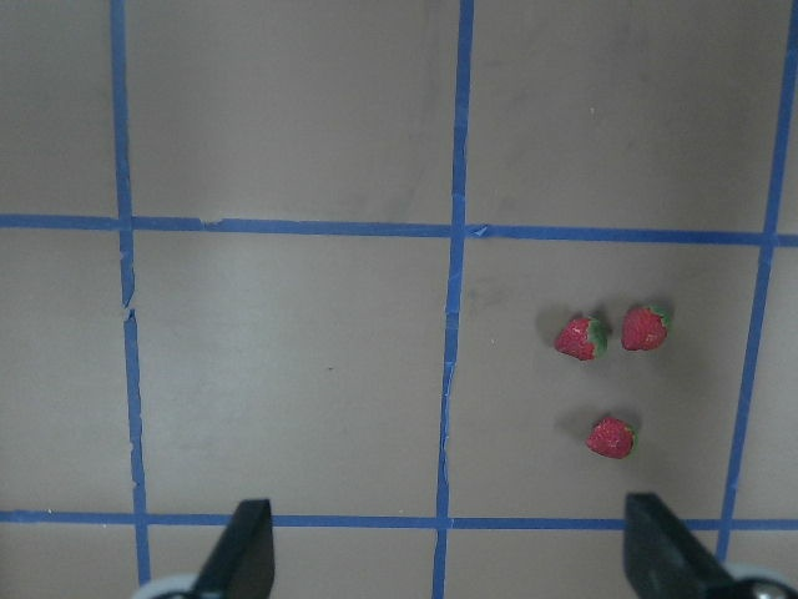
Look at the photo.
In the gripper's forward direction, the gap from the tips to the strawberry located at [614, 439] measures 0.266 m.
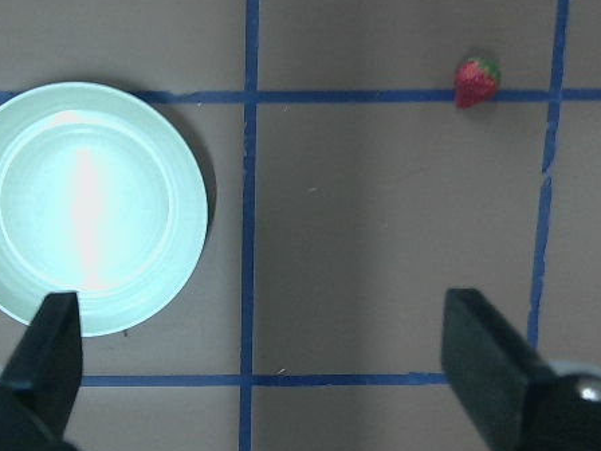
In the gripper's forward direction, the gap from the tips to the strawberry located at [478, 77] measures 0.317 m.
